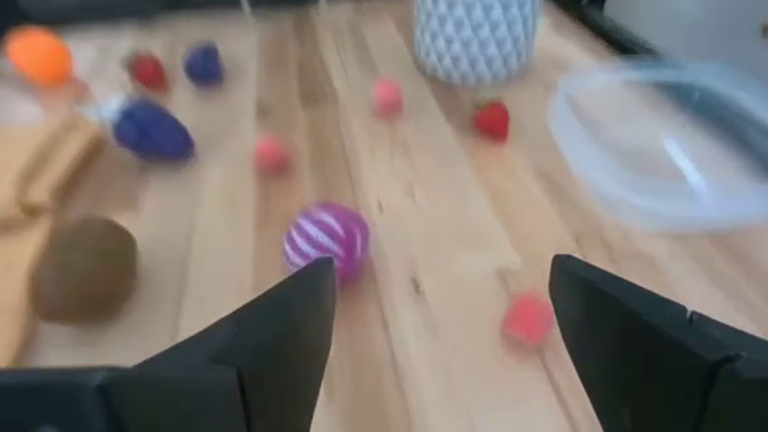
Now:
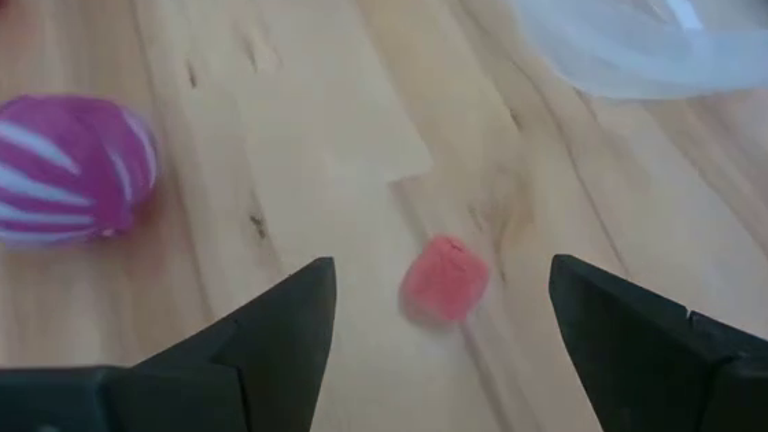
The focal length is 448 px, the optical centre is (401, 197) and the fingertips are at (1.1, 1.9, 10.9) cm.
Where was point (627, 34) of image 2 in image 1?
[642, 187]
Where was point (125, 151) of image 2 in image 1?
[361, 231]
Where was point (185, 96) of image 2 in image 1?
[376, 217]
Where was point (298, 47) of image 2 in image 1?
[440, 194]
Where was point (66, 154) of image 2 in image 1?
[341, 228]
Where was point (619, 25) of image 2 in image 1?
[636, 181]
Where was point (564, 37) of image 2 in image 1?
[604, 189]
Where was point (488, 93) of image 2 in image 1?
[558, 224]
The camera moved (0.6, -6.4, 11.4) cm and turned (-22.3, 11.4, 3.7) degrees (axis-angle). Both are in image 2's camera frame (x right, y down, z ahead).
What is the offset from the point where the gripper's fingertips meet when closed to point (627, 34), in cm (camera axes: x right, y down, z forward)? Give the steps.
In image 1: (642, 187)
Lens distortion: small
Corrected for the turn = (642, 187) rotated by (22.3, -11.4, -3.7) degrees = (546, -4)
Parallax in x = 546 - 627 = -81 px
Pixels from centre = 546 - 401 = 145 px
Depth = (focal length * move right - pixels from centre * move ahead) / parallax = (448 * 0.6 - 145 * 11.4) / (-81) = (268.8 - 1653) / (-81) = -1384.2 / (-81) = 17.1 cm
Right of the camera = (x - centre x) * depth / focal length = (627 - 401) * 17.1 / 448 = 8.6 cm
Down from the camera = (y - centre y) * depth / focal length = (34 - 197) * 17.1 / 448 = -6.2 cm
Offset = (right, down, depth) - fingertips = (8.6, -6.2, 17.1) - (1.1, 1.9, 10.9) = (7.5, -8.1, 6.2) cm
Would the fingertips close on that exact spot? no
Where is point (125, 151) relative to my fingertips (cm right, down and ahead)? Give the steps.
In image 1: (361, 231)
Lens distortion: small
Corrected for the turn = (361, 231) rotated by (22.3, -11.4, -3.7) degrees = (259, 55)
Parallax in x = 259 - 125 = 134 px
Pixels from centre = 259 - 401 = -142 px
Depth = (focal length * move right - pixels from centre * move ahead) / parallax = (448 * 0.6 - (-142) * 11.4) / 134 = (268.8 - (-1618.8)) / 134 = 1887.6 / 134 = 14.1 cm
Right of the camera = (x - centre x) * depth / focal length = (125 - 401) * 14.1 / 448 = -8.7 cm
Down from the camera = (y - centre y) * depth / focal length = (151 - 197) * 14.1 / 448 = -1.4 cm
Offset = (right, down, depth) - fingertips = (-8.7, -1.4, 14.1) - (1.1, 1.9, 10.9) = (-9.8, -3.3, 3.2) cm
Would the fingertips close on that exact spot? no
